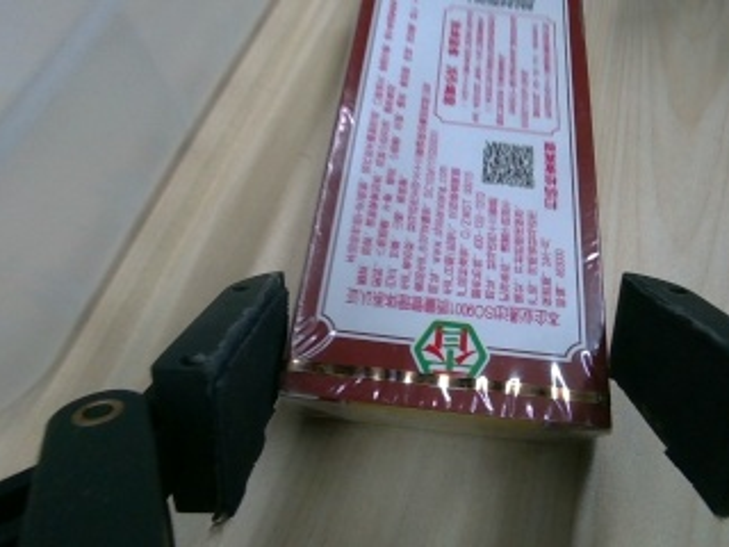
<question>From the surface at (242, 169), how far is the box at (454, 203)?
(A) 29 mm (B) 63 mm (C) 14 mm</question>
<answer>B</answer>
<question>what is distance of the box at (454, 203) to the camera
(A) 68 mm (B) 103 mm</question>
<answer>B</answer>
<question>camera to the surface at (206, 245) distance pls
(A) 127 mm (B) 89 mm</question>
<answer>A</answer>
<question>Determine whether the surface at (436, 42) is located at a distance greater than 70 mm from the camera.
(A) Yes (B) No</question>
<answer>A</answer>
<question>Let me know whether the surface at (563, 64) is farther from the camera than 200 mm.
(A) No (B) Yes</question>
<answer>A</answer>
<question>Could you estimate how far the surface at (714, 76) is from the camera?
(A) 99 mm (B) 67 mm (C) 147 mm (D) 45 mm</question>
<answer>C</answer>
<question>How far away does the surface at (725, 497) sit from the point where this was shot?
(A) 34 mm (B) 63 mm</question>
<answer>B</answer>
<question>Can you tell how far the surface at (602, 80) is from the camera?
(A) 147 mm (B) 240 mm</question>
<answer>A</answer>
